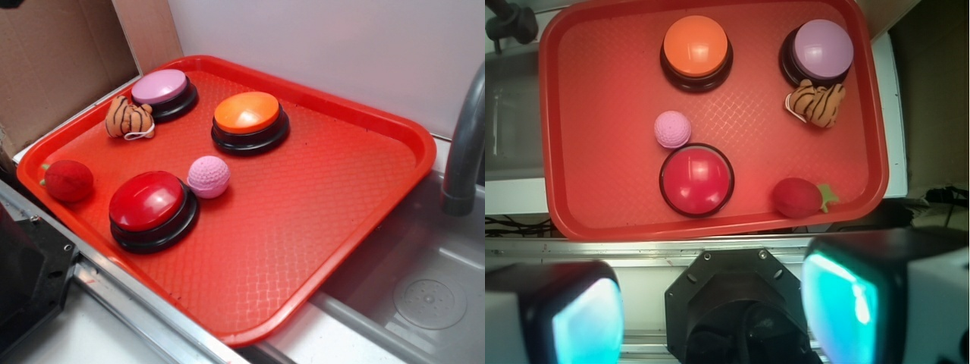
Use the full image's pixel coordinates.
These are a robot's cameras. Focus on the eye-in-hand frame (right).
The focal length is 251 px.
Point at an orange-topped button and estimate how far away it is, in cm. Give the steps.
Pixel: (696, 45)
Opposite edges: (662, 47), (727, 47)
Span in pixels = 727 - 662 = 65 px
Physical span ~ 7.4 cm
Depth = focal length * physical span / span in pixels = 251 * 7.4 / 65 = 28.6 cm
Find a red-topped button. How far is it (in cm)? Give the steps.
Pixel: (696, 181)
Opposite edges: (659, 180), (733, 180)
Span in pixels = 733 - 659 = 74 px
Physical span ~ 8.5 cm
Depth = focal length * physical span / span in pixels = 251 * 8.5 / 74 = 28.8 cm
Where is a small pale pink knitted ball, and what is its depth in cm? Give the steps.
Pixel: (672, 127)
Opposite edges: (672, 110), (672, 149)
Span in pixels = 149 - 110 = 39 px
Physical span ~ 4.2 cm
Depth = focal length * physical span / span in pixels = 251 * 4.2 / 39 = 27.0 cm
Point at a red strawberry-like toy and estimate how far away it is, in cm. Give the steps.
Pixel: (797, 197)
Opposite edges: (804, 179), (804, 217)
Span in pixels = 217 - 179 = 38 px
Physical span ~ 4.3 cm
Depth = focal length * physical span / span in pixels = 251 * 4.3 / 38 = 28.4 cm
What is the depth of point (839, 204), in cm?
31.5
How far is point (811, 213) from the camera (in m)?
0.284
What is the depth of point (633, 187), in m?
0.307
